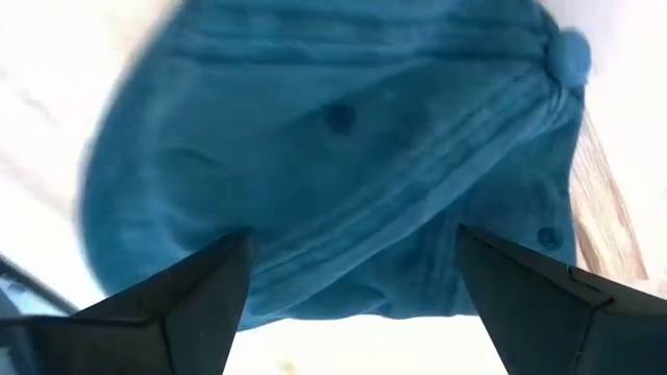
Give me the fingertip distance to the crown at x=354, y=303. -> 0.03 m.
